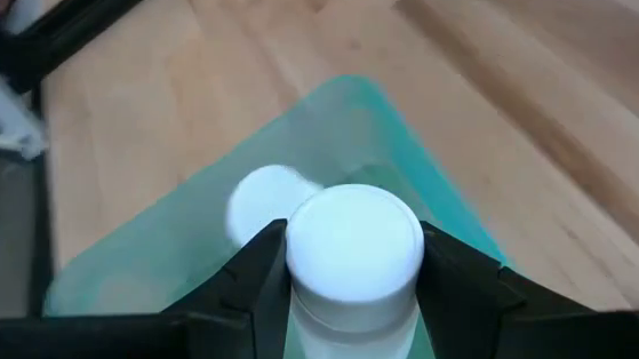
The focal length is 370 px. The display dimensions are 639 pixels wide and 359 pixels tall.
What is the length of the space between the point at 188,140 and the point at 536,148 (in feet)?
0.767

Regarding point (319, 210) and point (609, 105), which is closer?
point (319, 210)

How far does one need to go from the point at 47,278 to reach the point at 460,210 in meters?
0.303

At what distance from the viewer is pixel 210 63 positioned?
0.308m

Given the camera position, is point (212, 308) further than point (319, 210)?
No

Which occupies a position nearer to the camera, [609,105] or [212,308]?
[212,308]

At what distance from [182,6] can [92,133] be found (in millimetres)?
149

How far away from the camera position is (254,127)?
26.4cm

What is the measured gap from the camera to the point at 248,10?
1.039 ft

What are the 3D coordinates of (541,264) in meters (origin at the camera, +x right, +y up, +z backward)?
(0.101, -0.039, -0.168)

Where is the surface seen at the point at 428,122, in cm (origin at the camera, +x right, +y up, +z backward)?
(6.3, 3.3, -21.5)

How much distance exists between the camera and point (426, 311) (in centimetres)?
9.1

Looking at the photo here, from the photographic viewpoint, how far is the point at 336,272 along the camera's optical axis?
0.088 meters

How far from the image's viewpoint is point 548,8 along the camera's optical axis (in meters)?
0.212

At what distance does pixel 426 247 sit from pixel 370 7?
225 mm

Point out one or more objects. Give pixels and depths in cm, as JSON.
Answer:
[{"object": "basket", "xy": [177, 249], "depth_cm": 20.9}]

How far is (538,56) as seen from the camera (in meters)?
0.204

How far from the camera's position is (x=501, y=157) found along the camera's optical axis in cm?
19.2
